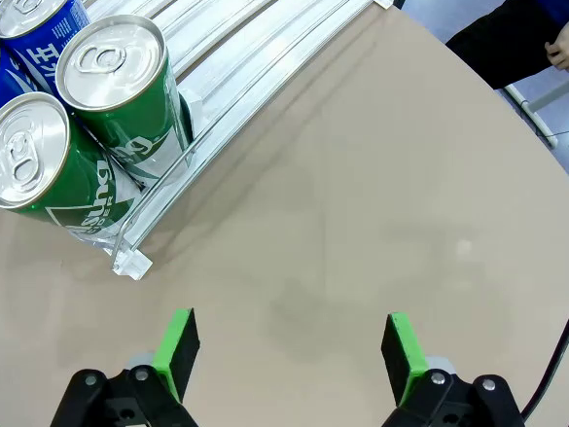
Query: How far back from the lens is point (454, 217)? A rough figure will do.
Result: 12 inches
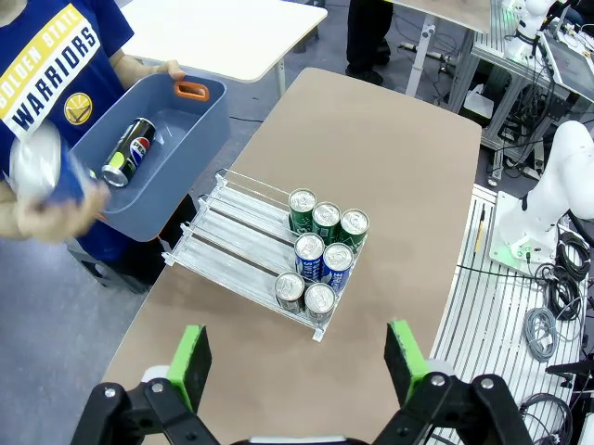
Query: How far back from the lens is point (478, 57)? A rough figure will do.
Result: 55 inches
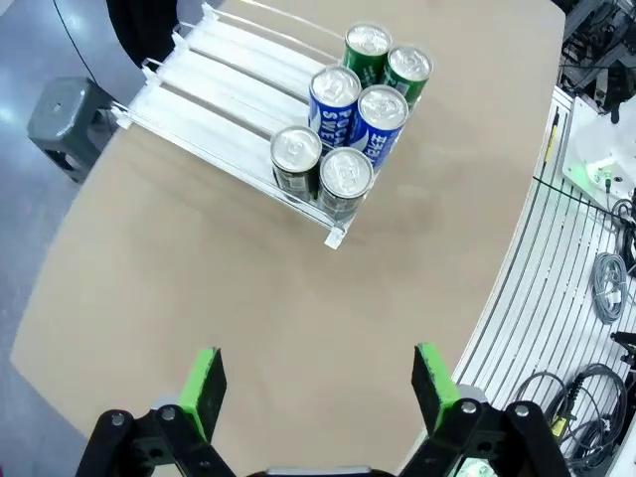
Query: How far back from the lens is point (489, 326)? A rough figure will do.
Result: 23 inches
